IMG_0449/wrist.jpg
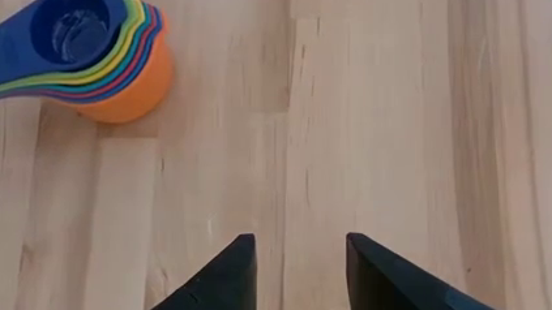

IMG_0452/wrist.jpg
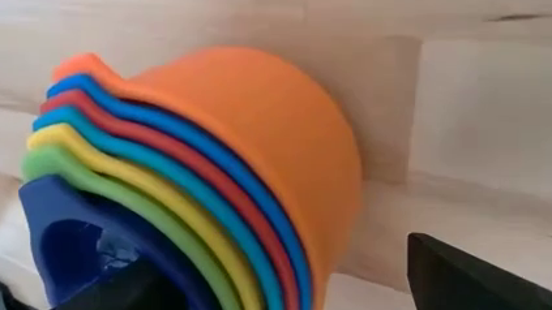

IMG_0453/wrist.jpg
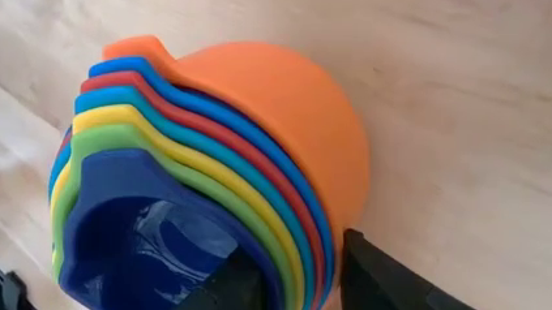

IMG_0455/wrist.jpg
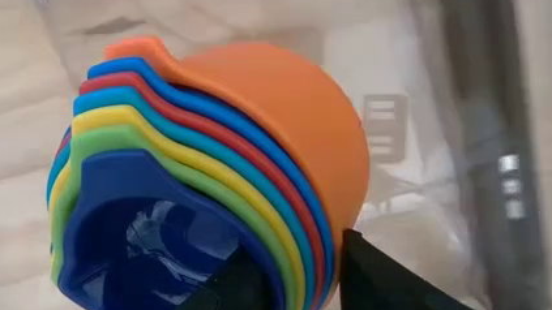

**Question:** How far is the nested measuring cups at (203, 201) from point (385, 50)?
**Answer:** Best guess: 13.0 cm.

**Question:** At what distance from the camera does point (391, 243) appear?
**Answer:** I'd say 20.2 cm.

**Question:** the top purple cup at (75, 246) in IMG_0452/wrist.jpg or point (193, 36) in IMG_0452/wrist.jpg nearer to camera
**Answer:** That would be the top purple cup at (75, 246) in IMG_0452/wrist.jpg.

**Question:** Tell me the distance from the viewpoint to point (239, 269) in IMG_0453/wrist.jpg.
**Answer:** That's 8.1 cm.

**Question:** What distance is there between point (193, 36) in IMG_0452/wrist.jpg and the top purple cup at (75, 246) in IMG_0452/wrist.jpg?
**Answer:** Looks like 7.5 cm.

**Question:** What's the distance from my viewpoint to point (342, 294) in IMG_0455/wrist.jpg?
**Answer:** About 9.4 cm.

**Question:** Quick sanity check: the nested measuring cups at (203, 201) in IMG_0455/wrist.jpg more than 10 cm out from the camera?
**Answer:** no

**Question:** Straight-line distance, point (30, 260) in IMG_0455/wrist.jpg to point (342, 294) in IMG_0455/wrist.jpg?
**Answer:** ~18.6 cm

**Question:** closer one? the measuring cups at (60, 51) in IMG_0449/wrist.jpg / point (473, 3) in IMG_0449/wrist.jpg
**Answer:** The measuring cups at (60, 51) in IMG_0449/wrist.jpg is closer.

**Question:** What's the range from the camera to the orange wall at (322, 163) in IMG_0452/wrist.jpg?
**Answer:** Approximately 10.3 cm.

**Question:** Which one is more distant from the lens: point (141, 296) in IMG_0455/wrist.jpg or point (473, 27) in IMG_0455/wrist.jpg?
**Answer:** Point (473, 27) in IMG_0455/wrist.jpg, by depth.

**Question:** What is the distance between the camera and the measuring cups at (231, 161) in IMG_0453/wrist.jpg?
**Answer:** Approximately 8.3 cm.

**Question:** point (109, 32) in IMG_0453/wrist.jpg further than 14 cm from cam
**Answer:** yes

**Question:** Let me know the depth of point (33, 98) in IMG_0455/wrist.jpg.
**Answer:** 19.5 cm from the camera.

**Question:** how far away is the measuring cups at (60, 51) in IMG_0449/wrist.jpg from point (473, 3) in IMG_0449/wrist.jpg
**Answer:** approx 28.1 cm

